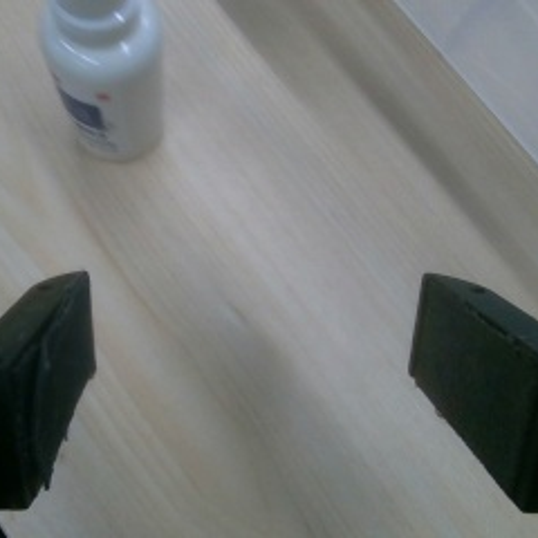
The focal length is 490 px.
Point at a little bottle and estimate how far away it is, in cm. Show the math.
Position in the image: (104, 72)
Opposite edges: (54, 80), (160, 80)
Span in pixels = 160 - 54 = 106 px
Real span ≈ 2.7 cm
Depth = focal length · real span / span in pixels = 490 · 2.7 / 106 = 12.5 cm
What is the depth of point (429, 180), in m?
0.172
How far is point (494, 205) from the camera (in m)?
0.173
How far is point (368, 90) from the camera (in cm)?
17.7
